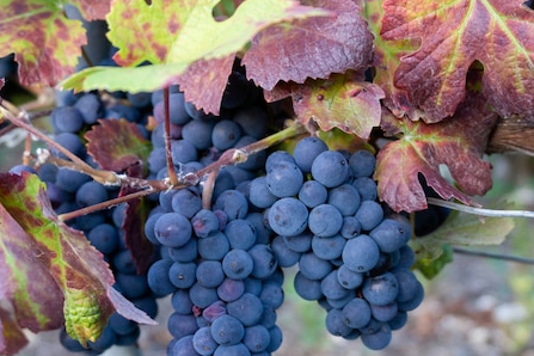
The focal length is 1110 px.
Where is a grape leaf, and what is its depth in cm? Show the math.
Location: (66, 258)
Opposite edges: (5, 173), (108, 318)
Apparent size = √((108 - 5)² + (318 - 173)²) = 178 px
Actual size ≈ 6.7 cm
Distance from the camera = focal length · actual size / apparent size = 1110 · 6.7 / 178 = 41.8 cm
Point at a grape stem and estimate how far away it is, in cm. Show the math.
Location: (169, 137)
Opposite edges: (165, 87), (172, 185)
Apparent size = √((172 - 165)² + (185 - 87)²) = 98 px
Actual size ≈ 3.6 cm
Distance from the camera = focal length · actual size / apparent size = 1110 · 3.6 / 98 = 40.8 cm
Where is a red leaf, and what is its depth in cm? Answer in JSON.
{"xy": [12, 282], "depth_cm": 45.6}
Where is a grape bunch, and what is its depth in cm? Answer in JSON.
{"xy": [214, 257], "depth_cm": 42.5}
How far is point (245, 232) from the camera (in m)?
0.426
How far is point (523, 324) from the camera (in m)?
1.309
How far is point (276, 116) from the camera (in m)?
0.469
